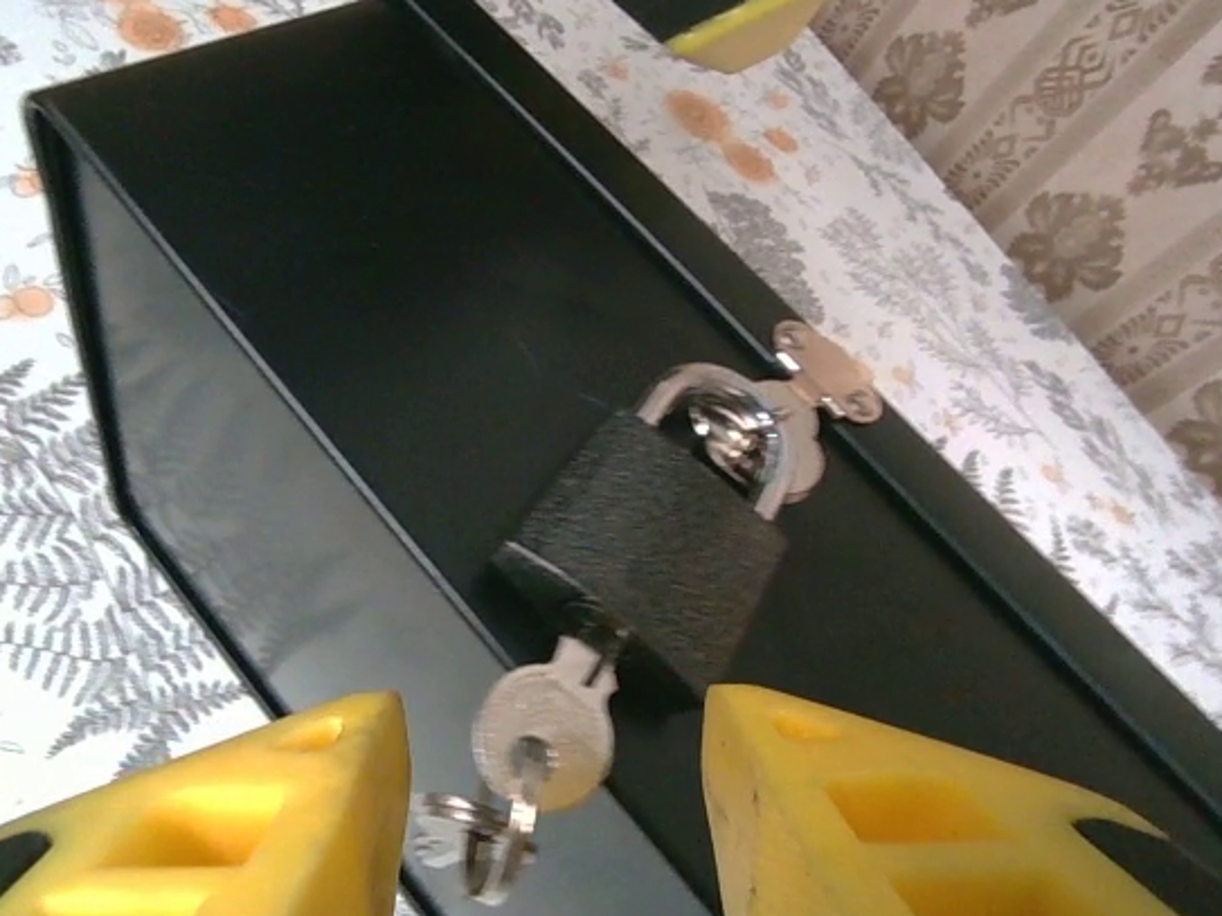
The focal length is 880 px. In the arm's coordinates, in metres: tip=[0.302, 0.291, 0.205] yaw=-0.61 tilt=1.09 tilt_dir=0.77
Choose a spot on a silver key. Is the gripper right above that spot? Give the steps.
Silver key: pixel (552, 705)
Spot straight below the gripper: (510, 766)
Gap right in the picture ≈ 0.005 m
Gap up in the picture ≈ 0.006 m
Picture right, in the arm's axes = (cos(yaw), sin(yaw)) = (cos(-0.61), sin(-0.61)) = (0.820, -0.573)
Picture up, in the arm's axes = (-sin(yaw), cos(yaw)) = (0.573, 0.820)
Move = gap right × picture right + gap up × picture up = 0.005 × (0.820, -0.573) + 0.006 × (0.573, 0.820) = (0.008, 0.002) m
Target = tip + move = (0.302, 0.291) + (0.008, 0.002) = (0.310, 0.293) m
Length of the move = √(0.008² + 0.002²) = 0.008 m
Lined up (within 0.02 m)? 0.008 < 0.02, so yes
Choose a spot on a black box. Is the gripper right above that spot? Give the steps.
Black box: pixel (372, 273)
Spot straight below the gripper: (510, 766)
Gap right in the picture ≈ -0.024 m
Gap up in the picture ≈ 0.072 m
Picture right, in the arm's axes = (cos(yaw), sin(yaw)) = (cos(-0.61), sin(-0.61)) = (0.820, -0.573)
Picture up, in the arm's axes = (-sin(yaw), cos(yaw)) = (0.573, 0.820)
Move = gap right × picture right + gap up × picture up = -0.024 × (0.820, -0.573) + 0.072 × (0.573, 0.820) = (0.022, 0.073) m
Target = tip + move = (0.302, 0.291) + (0.022, 0.073) = (0.324, 0.364) m
Length of the move = √(0.022² + 0.073²) = 0.076 m
Lined up (within 0.02 m)? 0.076 ≥ 0.02, so no
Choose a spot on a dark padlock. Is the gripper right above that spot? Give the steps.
Dark padlock: pixel (642, 536)
Spot straight below the gripper: (510, 766)
Gap right in the picture ≈ 0.016 m
Gap up in the picture ≈ 0.028 m
Picture right, in the arm's axes = (cos(yaw), sin(yaw)) = (cos(-0.61), sin(-0.61)) = (0.820, -0.573)
Picture up, in the arm's axes = (-sin(yaw), cos(yaw)) = (0.573, 0.820)
Move = gap right × picture right + gap up × picture up = 0.016 × (0.820, -0.573) + 0.028 × (0.573, 0.820) = (0.029, 0.014) m
Target = tip + move = (0.302, 0.291) + (0.029, 0.014) = (0.331, 0.305) m
Length of the move = √(0.029² + 0.014²) = 0.032 m
Lined up (within 0.02 m)? 0.032 ≥ 0.02, so no
